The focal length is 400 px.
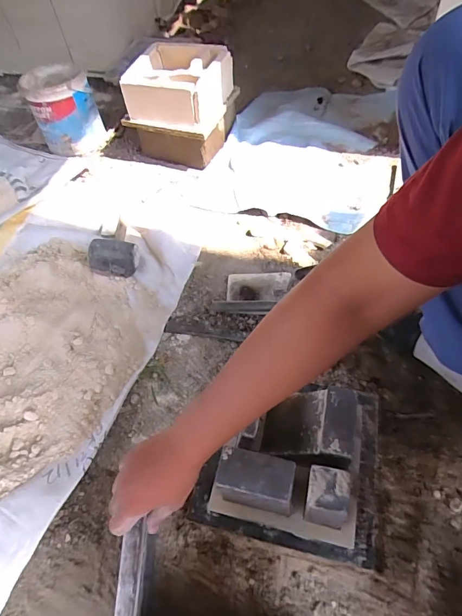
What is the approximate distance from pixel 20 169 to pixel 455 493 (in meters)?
1.205

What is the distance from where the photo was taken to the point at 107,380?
69.5 centimetres

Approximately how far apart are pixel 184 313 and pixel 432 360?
45.3 cm

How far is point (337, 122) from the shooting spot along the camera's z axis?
1.133m

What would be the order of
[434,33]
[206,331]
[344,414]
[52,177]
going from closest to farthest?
1. [434,33]
2. [344,414]
3. [206,331]
4. [52,177]

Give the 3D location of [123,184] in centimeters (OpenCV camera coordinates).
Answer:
(-27.8, -32.1, 102.7)

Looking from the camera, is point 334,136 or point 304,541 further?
point 334,136

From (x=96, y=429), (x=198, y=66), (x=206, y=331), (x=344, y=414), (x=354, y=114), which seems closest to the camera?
(x=344, y=414)

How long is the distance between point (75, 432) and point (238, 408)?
358 mm

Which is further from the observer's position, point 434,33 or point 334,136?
point 334,136

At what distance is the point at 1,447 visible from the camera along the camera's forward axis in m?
0.638

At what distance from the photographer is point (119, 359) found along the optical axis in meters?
0.716

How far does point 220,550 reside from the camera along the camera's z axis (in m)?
0.551

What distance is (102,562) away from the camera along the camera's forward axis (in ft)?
1.815

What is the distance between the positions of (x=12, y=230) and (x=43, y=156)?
1.021 ft

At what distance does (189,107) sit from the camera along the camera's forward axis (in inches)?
35.93

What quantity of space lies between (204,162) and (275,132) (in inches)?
8.95

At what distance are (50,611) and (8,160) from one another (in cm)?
107.8

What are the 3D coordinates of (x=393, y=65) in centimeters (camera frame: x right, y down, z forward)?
(51.3, -76.5, 125.2)

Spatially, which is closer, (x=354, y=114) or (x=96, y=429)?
(x=96, y=429)

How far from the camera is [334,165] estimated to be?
1.024m

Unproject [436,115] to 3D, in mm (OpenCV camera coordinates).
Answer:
(202, -190, 390)

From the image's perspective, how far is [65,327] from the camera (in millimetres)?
766
